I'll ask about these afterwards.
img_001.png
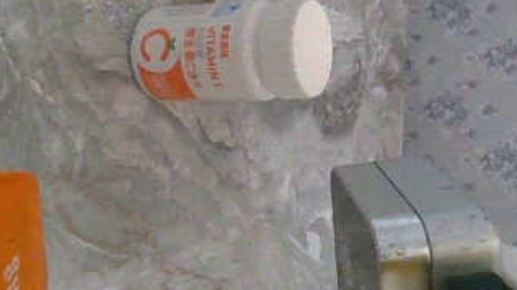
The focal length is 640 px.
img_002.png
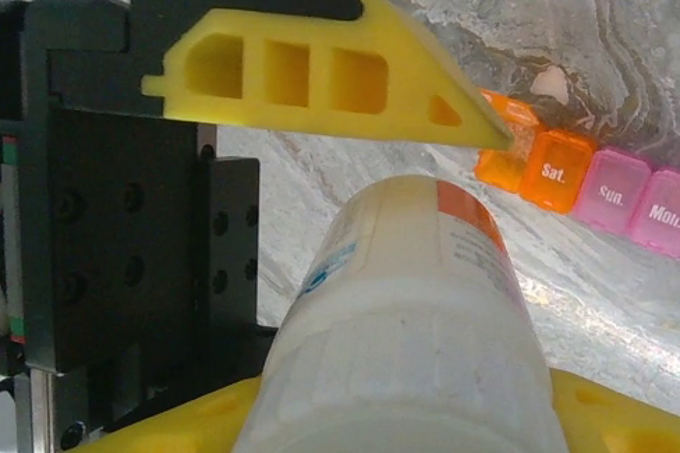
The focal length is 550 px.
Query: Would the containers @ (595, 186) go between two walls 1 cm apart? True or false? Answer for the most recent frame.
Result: False
